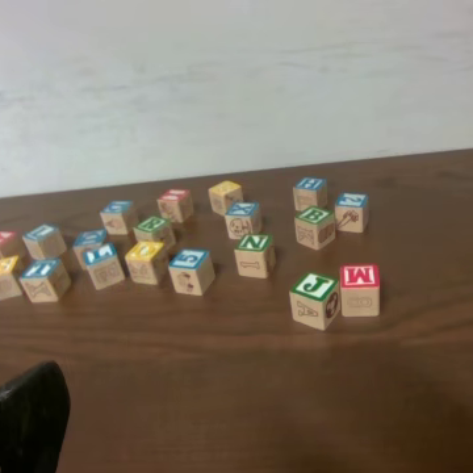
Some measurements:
Where does the yellow-faced wooden cube at 226,192 sit, left or right, with respect to the gripper? Answer in JSON.
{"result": "left"}
In the direction the gripper is pointing, how far off is the yellow-faced wooden cube at 226,192? Use cm. Roughly is fine. Answer in JSON.
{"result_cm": 41}
How much reach is still needed along the approach axis to get level with the yellow block at 147,248? Use cm. Roughly is fine. Answer in JSON.
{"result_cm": 30}
can u tell if the yellow block at 147,248 is left or right of gripper
Answer in JSON.
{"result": "left"}
